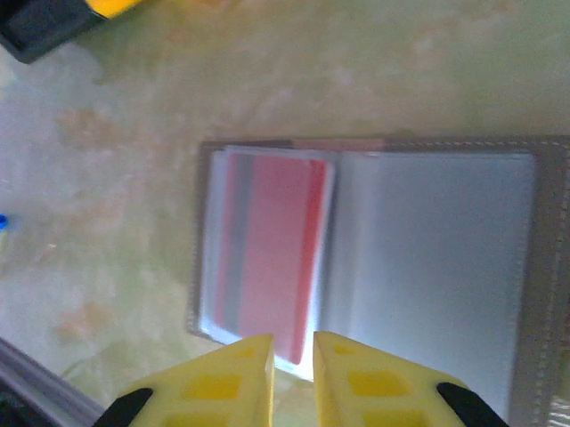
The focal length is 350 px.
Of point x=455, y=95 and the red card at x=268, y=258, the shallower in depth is point x=455, y=95.
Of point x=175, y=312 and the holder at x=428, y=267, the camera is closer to the holder at x=428, y=267.
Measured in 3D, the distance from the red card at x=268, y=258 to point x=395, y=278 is 5.6 cm.
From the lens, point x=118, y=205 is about 24.2 cm away.
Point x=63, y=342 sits 29.7 cm from the camera.
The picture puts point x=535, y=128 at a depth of 10.6 cm.
